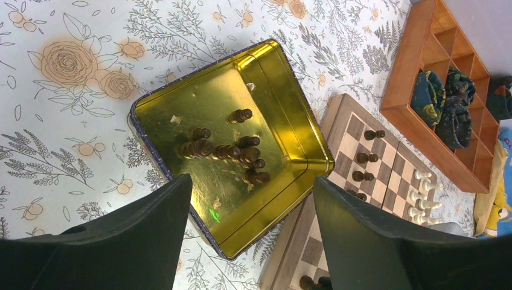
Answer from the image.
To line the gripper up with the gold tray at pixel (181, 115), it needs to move 7.7 centimetres left.
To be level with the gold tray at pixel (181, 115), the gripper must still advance 11.8 centimetres.
